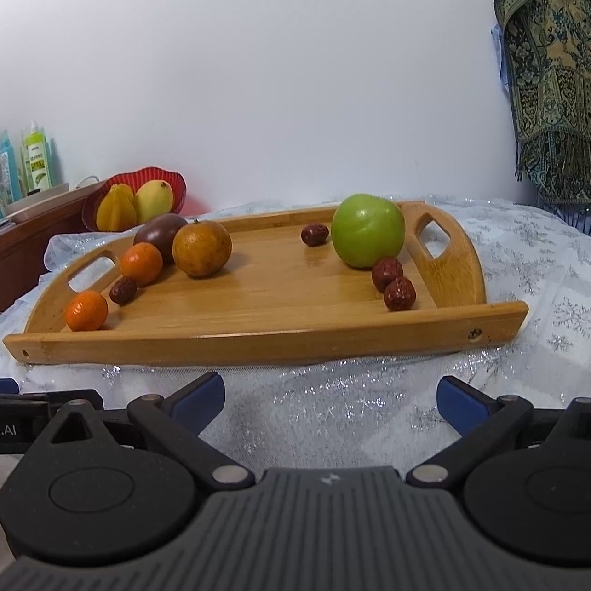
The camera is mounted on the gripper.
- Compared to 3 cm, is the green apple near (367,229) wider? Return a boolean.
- true
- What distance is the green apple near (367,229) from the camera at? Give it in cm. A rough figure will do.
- roughly 25 cm
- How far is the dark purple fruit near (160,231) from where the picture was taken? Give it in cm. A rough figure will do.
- roughly 31 cm
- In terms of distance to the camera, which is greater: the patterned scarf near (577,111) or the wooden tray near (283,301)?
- the patterned scarf
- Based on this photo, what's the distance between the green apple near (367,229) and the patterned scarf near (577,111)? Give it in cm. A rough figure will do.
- roughly 59 cm
